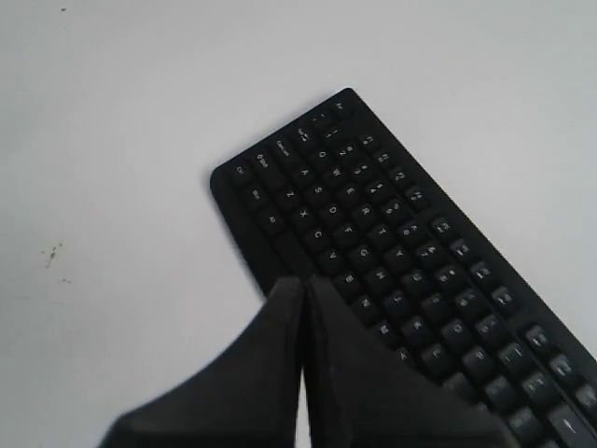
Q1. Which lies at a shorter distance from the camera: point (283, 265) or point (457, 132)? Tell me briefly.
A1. In the comparison between point (283, 265) and point (457, 132), the closer to the camera is point (283, 265).

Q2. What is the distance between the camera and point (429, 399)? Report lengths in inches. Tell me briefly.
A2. In camera coordinates, point (429, 399) has a depth of 2.4 inches.

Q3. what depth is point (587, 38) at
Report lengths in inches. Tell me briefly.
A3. Relative to the camera, point (587, 38) sits at a depth of 15.7 inches.

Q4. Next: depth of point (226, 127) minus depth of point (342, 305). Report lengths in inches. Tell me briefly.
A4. From the viewpoint, point (226, 127) is farther than point (342, 305) by approximately 11.5 inches.

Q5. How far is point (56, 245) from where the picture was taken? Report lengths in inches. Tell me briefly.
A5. The camera is separated from point (56, 245) by 14.2 inches.

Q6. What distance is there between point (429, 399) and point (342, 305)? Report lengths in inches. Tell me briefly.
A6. From point (429, 399) to point (342, 305) it is 1.5 inches.

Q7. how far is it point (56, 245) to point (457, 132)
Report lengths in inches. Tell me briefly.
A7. Point (56, 245) and point (457, 132) are 12.9 inches apart.

